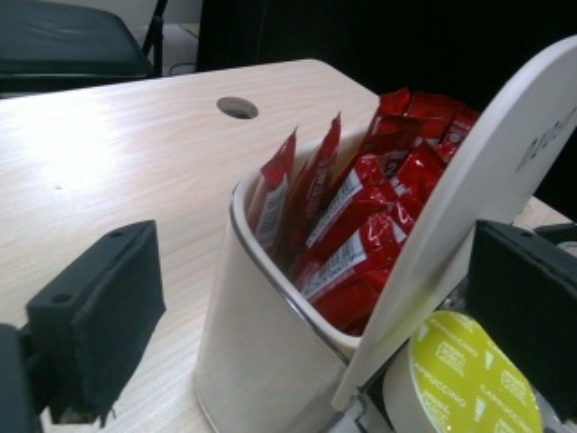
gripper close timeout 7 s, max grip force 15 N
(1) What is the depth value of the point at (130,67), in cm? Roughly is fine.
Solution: 92
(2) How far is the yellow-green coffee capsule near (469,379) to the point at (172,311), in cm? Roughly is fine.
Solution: 17
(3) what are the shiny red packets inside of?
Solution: a cream container with a lid
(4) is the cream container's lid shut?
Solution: no, it's open
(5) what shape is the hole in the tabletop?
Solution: The hole is round.
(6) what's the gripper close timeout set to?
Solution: The gripper close timeout is 7 s.
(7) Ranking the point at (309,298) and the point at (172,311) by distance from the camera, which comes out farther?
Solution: point at (172,311)
